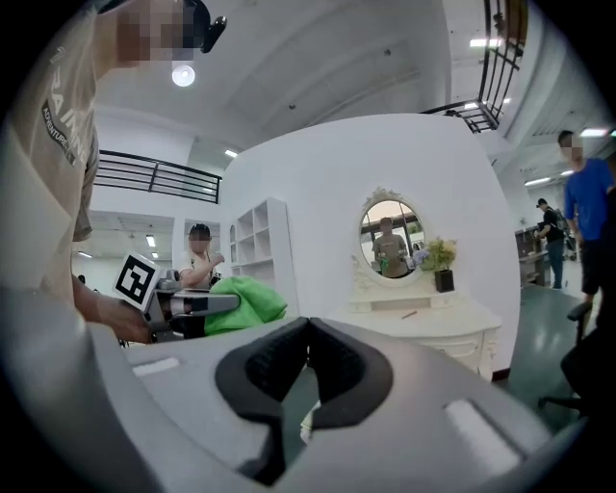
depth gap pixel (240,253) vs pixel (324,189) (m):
0.47
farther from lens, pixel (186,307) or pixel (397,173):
pixel (397,173)
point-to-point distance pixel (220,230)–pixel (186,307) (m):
3.25
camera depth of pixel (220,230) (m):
2.87
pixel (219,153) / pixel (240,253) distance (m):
4.26
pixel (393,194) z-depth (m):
0.97
